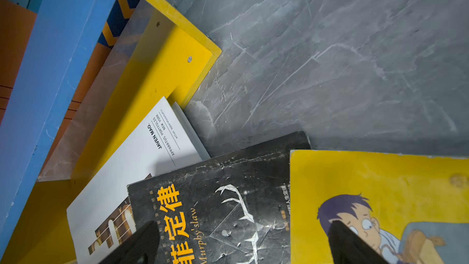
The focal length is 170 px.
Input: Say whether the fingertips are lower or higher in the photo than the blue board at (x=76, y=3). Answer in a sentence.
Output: The fingertips are lower in the photo.
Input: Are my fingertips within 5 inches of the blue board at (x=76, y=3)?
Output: No.
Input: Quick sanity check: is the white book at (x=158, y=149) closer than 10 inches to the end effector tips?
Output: Yes.
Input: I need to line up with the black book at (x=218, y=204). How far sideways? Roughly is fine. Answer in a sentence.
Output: That's 1 inch to the left.
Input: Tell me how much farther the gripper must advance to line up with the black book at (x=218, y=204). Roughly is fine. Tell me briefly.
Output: 3 inches more.
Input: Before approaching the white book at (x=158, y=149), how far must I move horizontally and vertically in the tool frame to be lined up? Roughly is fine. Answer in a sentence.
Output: You'd move 5 inches left and 2 inches down.
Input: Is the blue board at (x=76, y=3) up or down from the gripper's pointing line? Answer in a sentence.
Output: It's up in the gripper's frame.
